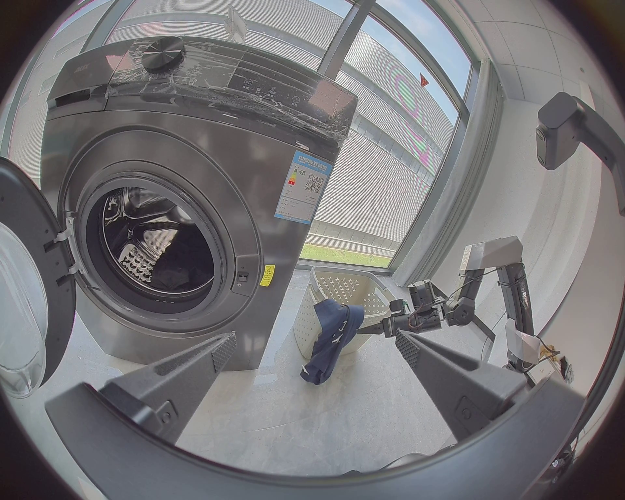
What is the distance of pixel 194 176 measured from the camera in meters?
0.201

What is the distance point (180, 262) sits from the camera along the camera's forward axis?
42.3 cm

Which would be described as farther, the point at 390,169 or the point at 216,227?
the point at 390,169

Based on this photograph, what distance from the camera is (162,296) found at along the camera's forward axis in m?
0.330

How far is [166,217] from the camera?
0.431m

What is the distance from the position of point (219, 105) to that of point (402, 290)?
73.99 inches

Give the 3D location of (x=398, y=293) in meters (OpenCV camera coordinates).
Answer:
(0.848, 0.433, 1.520)

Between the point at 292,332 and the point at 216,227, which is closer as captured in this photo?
the point at 216,227

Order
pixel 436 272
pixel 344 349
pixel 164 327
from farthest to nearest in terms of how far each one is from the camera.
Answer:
1. pixel 436 272
2. pixel 344 349
3. pixel 164 327

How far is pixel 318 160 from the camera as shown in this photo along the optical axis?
0.243m

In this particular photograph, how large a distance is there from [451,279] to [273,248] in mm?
2223

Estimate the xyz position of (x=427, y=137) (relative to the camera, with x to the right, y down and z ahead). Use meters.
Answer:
(1.050, -1.022, 1.181)

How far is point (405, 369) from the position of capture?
0.735 metres

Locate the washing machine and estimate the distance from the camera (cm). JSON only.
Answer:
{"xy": [196, 129], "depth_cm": 16.4}

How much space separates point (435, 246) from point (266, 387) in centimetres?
176.3

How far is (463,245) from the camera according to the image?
1.514 meters

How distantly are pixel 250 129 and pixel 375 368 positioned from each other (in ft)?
3.282

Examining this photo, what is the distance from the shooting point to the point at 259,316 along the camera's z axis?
381 millimetres
